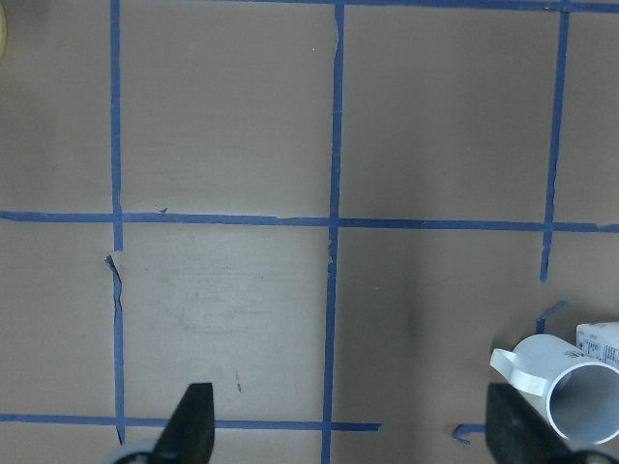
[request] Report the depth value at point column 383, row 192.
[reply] Approximately 49.7 centimetres.
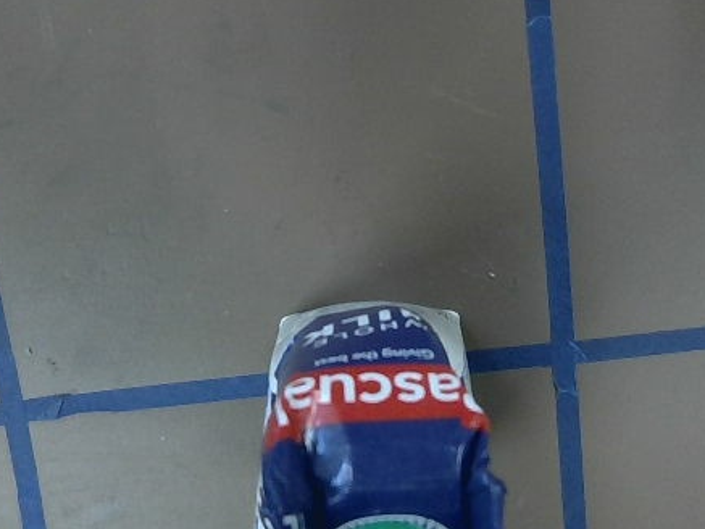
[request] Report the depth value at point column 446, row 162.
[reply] Approximately 30.7 centimetres.
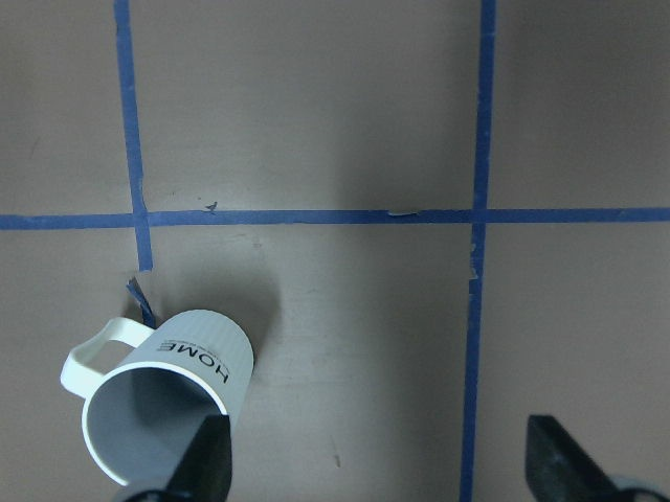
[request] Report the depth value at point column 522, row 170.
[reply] Approximately 33.4 centimetres.
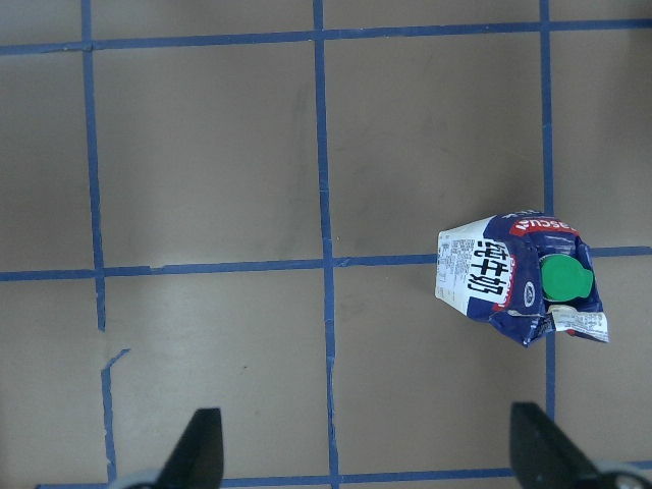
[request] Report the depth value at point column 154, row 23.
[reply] Approximately 49.1 centimetres.
